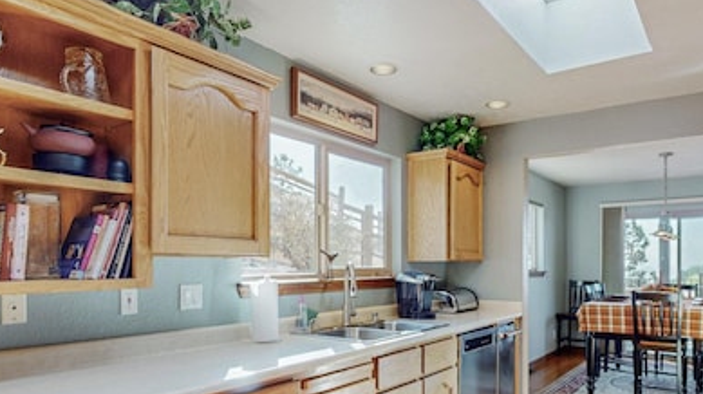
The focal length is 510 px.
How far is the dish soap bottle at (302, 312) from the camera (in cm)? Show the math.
Edge pixels: (303, 296), (303, 333)
Actual size ≈ 19.3 cm
Apparent size = 333 - 296 = 37 px
Distance from the camera = focal length * actual size / apparent size = 510 * 19.3 / 37 = 266.0 cm
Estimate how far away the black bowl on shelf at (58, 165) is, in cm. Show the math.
Edge pixels: (31, 159), (90, 167)
Actual size ≈ 18.3 cm
Apparent size = sqrt((90 - 31)^2 + (167 - 159)^2) = 60 px
Distance from the camera = focal length * actual size / apparent size = 510 * 18.3 / 60 = 155.6 cm
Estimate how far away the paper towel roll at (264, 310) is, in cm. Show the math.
Edge pixels: (264, 278), (265, 342)
Actual size ≈ 28.6 cm
Apparent size = sqrt((265 - 264)^2 + (342 - 278)^2) = 64 px
Distance from the camera = focal length * actual size / apparent size = 510 * 28.6 / 64 = 227.9 cm
